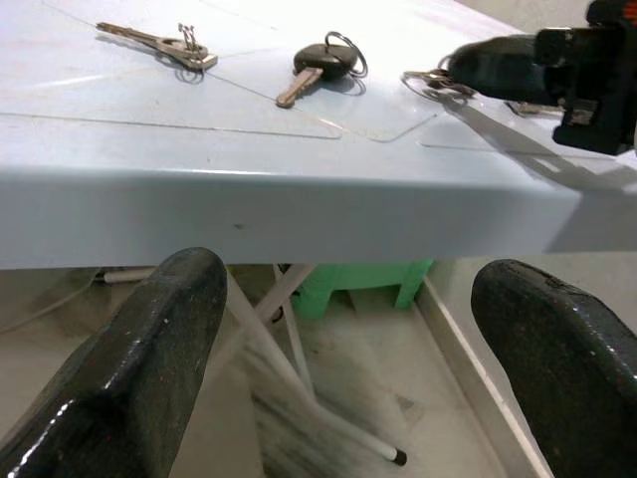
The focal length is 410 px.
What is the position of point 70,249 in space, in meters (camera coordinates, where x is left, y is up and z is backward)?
(0.088, -0.003, -0.137)

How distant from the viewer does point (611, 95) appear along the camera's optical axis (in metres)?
0.161

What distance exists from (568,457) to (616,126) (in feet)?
0.495

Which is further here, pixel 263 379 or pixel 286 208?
pixel 263 379

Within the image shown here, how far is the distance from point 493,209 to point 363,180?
0.225 ft

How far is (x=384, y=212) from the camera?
16.9 centimetres

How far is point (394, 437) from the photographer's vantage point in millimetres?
836

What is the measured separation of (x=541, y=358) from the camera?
7.5 cm

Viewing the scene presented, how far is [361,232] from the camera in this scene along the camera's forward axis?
0.565 feet

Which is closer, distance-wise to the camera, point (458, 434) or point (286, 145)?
point (286, 145)

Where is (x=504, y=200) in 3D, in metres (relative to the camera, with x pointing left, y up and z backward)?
(-0.083, 0.018, -0.184)

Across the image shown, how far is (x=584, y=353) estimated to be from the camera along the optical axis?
0.211 feet

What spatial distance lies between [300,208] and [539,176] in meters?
0.122

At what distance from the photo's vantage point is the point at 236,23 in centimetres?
27.4

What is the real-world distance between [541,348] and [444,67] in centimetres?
27.3

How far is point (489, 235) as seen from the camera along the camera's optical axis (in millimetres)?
194

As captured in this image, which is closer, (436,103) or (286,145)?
(286,145)

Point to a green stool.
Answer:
[358,283]
